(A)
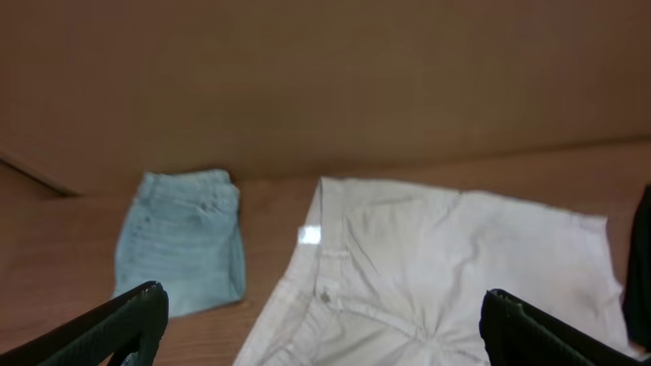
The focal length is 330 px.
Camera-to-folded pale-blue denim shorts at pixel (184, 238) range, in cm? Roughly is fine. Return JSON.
{"result_cm": 61}
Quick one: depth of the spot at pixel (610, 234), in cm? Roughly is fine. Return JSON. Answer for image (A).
{"result_cm": 60}
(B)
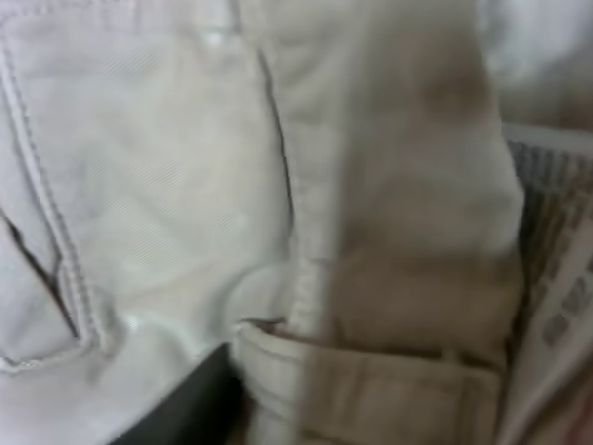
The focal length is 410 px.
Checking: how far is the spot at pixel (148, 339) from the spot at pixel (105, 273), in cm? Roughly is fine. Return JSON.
{"result_cm": 2}
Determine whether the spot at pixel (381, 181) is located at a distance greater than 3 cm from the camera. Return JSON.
{"result": true}
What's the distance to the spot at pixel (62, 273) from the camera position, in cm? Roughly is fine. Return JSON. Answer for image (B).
{"result_cm": 12}
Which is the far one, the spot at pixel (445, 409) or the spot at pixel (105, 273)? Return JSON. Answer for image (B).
{"result": "spot at pixel (105, 273)"}
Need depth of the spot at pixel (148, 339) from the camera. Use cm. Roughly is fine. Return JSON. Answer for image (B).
{"result_cm": 12}
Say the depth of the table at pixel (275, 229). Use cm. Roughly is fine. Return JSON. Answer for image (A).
{"result_cm": 64}
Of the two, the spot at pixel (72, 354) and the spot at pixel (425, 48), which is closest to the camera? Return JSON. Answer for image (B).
{"result": "spot at pixel (425, 48)"}
